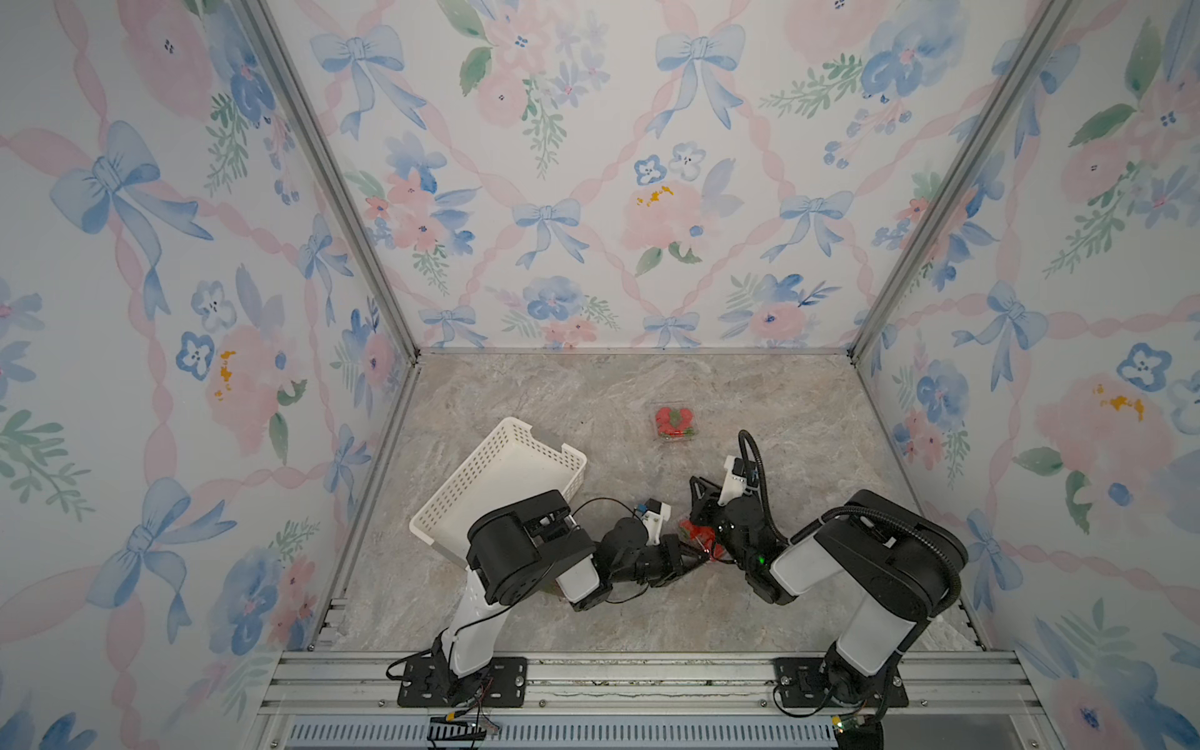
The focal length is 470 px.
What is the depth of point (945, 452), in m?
0.95
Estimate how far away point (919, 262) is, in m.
1.02
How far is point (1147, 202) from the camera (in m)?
0.59
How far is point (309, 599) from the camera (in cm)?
85.5
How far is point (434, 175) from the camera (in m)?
0.92
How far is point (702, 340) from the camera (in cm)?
125.0
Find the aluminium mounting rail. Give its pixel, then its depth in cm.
(587, 703), 74.8 cm
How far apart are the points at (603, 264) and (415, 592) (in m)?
0.78
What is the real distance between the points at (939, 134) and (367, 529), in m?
1.33
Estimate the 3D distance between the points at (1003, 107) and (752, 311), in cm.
56.7
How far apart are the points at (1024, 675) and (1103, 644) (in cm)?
16.9
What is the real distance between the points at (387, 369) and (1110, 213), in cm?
136.7
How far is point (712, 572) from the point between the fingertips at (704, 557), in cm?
3.7
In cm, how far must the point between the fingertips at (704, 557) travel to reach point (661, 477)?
19.7
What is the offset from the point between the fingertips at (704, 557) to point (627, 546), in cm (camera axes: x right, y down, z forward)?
-14.9, -6.6, -14.4
